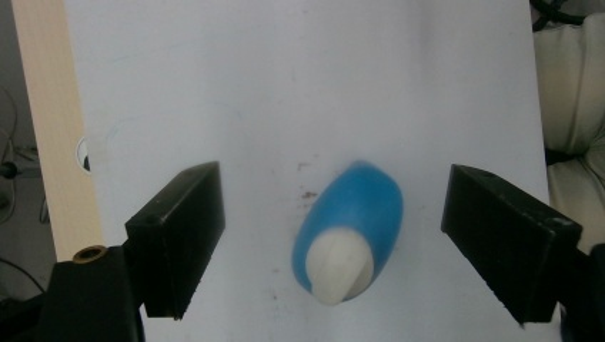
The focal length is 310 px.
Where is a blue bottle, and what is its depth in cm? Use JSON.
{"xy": [350, 230], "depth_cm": 15.5}
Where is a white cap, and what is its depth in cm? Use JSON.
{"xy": [338, 265], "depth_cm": 13.9}
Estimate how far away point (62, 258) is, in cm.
41.5
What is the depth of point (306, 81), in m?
0.33
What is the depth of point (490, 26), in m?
0.30
